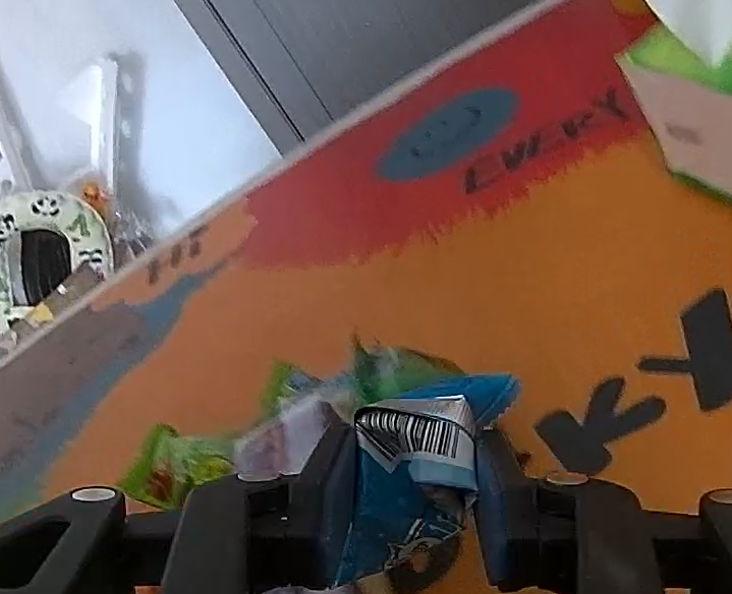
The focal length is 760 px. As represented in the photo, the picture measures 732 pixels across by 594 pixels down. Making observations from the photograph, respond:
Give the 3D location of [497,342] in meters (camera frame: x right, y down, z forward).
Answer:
(0.049, 0.017, 0.281)

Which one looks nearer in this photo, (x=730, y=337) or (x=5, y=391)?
(x=730, y=337)

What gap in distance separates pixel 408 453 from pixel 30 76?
1.954 m

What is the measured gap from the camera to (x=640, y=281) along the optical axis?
260mm

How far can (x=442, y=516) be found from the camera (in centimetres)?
13.1

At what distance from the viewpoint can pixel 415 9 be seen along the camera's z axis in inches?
73.54

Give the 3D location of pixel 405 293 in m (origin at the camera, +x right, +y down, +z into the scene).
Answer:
(0.018, -0.002, 0.341)

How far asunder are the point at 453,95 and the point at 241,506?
0.432 m

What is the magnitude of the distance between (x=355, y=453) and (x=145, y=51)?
1879 millimetres

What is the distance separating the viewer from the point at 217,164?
1975 mm

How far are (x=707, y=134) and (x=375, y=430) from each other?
175mm

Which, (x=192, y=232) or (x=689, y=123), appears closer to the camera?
(x=689, y=123)

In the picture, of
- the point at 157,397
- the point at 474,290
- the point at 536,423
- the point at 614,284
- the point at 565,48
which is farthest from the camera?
the point at 565,48

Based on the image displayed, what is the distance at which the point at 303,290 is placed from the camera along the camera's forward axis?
1.299 feet

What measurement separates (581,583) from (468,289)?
24.6cm

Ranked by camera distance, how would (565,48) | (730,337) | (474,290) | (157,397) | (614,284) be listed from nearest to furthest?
(730,337) < (614,284) < (474,290) < (157,397) < (565,48)

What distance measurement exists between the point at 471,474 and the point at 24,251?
70.46 inches

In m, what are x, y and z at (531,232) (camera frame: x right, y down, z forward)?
(0.071, -0.028, 0.322)

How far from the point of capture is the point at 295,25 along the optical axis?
72.51 inches

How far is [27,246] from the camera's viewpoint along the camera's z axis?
1701 millimetres

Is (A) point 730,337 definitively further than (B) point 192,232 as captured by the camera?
No

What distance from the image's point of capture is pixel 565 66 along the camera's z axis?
42.8 cm

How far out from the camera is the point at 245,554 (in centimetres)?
8.0
